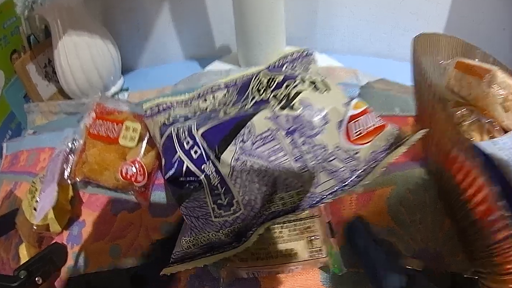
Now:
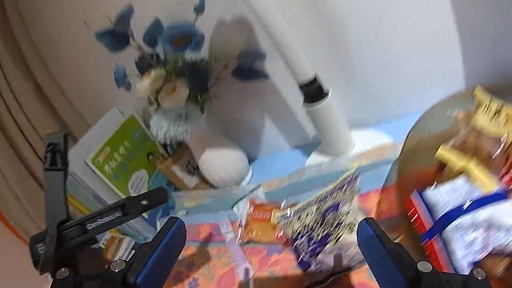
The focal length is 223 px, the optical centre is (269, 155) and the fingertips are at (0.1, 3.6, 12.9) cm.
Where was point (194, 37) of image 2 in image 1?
out of view
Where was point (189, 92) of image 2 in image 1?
out of view
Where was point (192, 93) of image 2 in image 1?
out of view
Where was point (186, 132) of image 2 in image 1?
out of view
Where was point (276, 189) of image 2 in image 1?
[151, 98]
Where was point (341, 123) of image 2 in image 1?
[278, 18]
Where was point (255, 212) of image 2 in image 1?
[95, 123]
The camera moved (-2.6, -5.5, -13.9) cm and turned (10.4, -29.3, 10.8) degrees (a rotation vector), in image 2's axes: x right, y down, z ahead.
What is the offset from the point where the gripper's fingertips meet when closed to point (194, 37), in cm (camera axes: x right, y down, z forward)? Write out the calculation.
Same point in image 1: out of view, so can't triangulate
Depth by eye ~ 25.0 cm
Right of the camera ~ -9.8 cm
Down from the camera ~ -15.3 cm
Offset = (right, down, depth) - fingertips = (-9.8, -15.3, 25.0) - (0.1, 3.6, 12.9) = (-9.9, -18.9, 12.1) cm
Is that point where the fingertips would close? no
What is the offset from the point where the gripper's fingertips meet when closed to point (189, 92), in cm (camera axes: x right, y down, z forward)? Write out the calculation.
Same point in image 1: out of view, so can't triangulate
Depth by eye ~ 31.4 cm
Right of the camera ~ -12.2 cm
Down from the camera ~ -9.5 cm
Offset = (right, down, depth) - fingertips = (-12.2, -9.5, 31.4) - (0.1, 3.6, 12.9) = (-12.3, -13.1, 18.5) cm
Is that point where the fingertips would close? no
